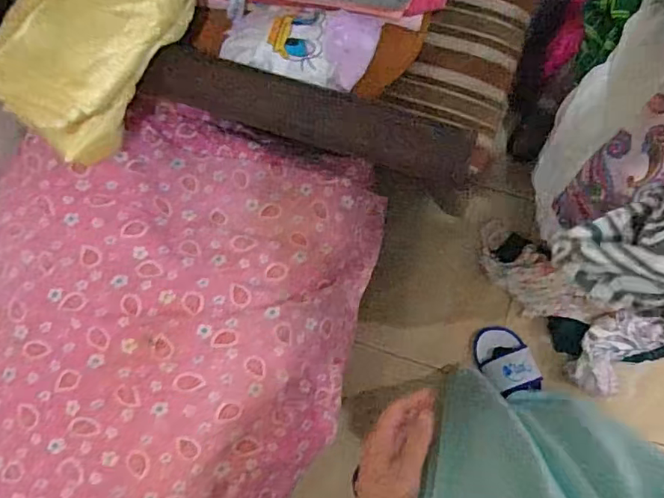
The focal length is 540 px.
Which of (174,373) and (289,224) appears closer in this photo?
(174,373)

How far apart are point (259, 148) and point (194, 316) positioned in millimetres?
257

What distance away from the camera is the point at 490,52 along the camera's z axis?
2.452 feet

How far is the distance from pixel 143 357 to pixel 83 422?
0.302 feet

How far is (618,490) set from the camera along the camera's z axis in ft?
1.692

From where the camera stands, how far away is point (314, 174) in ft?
2.503

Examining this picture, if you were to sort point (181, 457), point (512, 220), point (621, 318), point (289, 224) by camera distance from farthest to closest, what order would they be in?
1. point (512, 220)
2. point (621, 318)
3. point (289, 224)
4. point (181, 457)

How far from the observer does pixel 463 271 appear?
1.205 m

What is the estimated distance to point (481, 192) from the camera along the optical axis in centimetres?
114.1

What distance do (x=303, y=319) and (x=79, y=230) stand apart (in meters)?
0.293

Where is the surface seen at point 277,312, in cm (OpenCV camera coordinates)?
(-6.2, 7.4, 68.5)

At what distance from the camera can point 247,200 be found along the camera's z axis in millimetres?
763

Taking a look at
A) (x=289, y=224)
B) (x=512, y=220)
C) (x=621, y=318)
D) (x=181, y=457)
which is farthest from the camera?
(x=512, y=220)

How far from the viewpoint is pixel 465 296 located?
1.212m

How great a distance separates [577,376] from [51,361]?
0.877m

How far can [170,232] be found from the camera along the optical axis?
0.727m

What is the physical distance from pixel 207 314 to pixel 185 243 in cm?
9.7

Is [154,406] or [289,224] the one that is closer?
[154,406]

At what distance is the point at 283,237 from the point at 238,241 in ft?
0.190

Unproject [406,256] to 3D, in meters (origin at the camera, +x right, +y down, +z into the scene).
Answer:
(0.174, 0.014, 1.225)

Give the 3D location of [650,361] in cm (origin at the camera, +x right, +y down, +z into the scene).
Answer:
(62.0, 22.0, 99.4)

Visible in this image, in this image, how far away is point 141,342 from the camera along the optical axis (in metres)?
0.672

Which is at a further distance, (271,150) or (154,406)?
(271,150)
